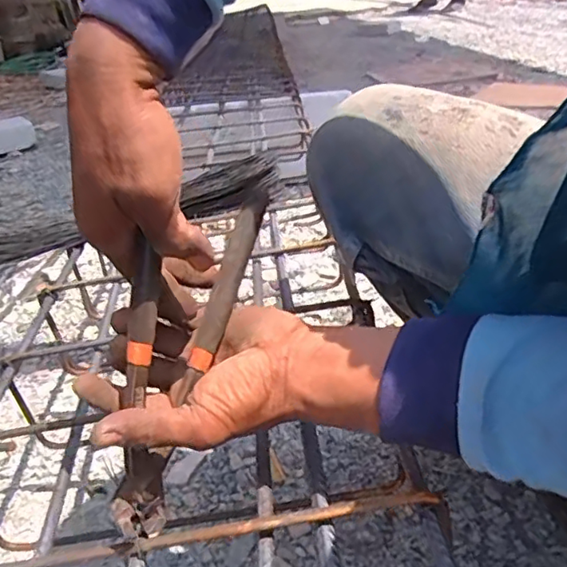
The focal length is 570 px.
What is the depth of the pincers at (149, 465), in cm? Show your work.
Opposite edges: (249, 193), (137, 538)
Real size ≈ 20.9 cm
Size in the image = sqrt((249 - 137)^2 + (538 - 193)^2) = 363 px
Distance = focal length * real size / size in the image = 570 * 20.9 / 363 = 32.8 cm
